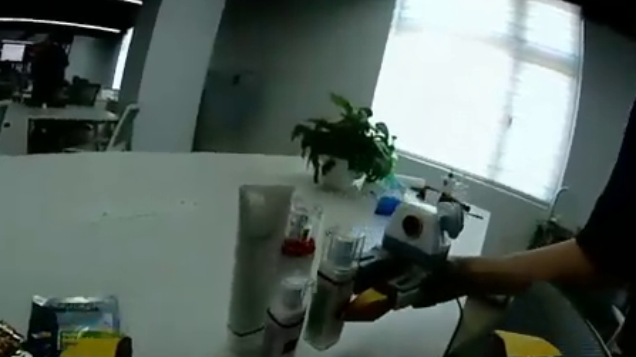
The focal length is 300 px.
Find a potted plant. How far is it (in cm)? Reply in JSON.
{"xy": [349, 148], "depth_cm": 107.8}
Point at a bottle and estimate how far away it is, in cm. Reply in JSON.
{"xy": [342, 248], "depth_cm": 24.2}
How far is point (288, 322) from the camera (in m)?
0.240
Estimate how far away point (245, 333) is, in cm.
27.9
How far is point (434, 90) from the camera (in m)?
2.316
